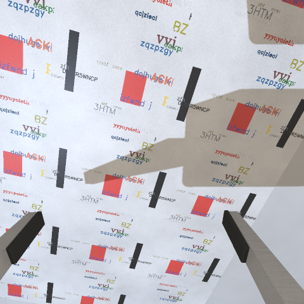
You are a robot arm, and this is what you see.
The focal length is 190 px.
The point at (x=31, y=67) sits 10.2 centimeters from the camera.
From where the picture was taken, the point at (x=284, y=201) is about 13.6 centimeters away.
The point at (x=26, y=207) lies at roughly 13.7 centimeters from the camera.
Of the pair the point at (x=61, y=6) and the point at (x=48, y=138), the one farther out is the point at (x=48, y=138).
Straight-line distance, the point at (x=61, y=6) to the point at (x=31, y=67): 3.4 centimeters.
The vector from the point at (x=284, y=201) to the point at (x=296, y=79) has a length of 8.4 centimeters.
The point at (x=26, y=207) and the point at (x=23, y=134) sit about 5.7 centimeters from each other.
The depth at the point at (x=296, y=79) is 10.5 centimeters.
